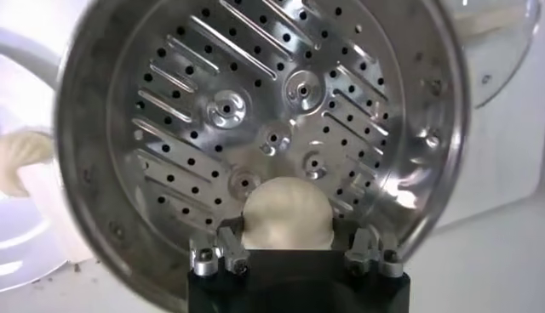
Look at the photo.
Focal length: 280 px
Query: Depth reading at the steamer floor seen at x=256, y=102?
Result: around 25.0 centimeters
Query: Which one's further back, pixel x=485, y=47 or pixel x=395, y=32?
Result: pixel x=485, y=47
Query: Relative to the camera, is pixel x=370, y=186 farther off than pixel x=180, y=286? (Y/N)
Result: Y
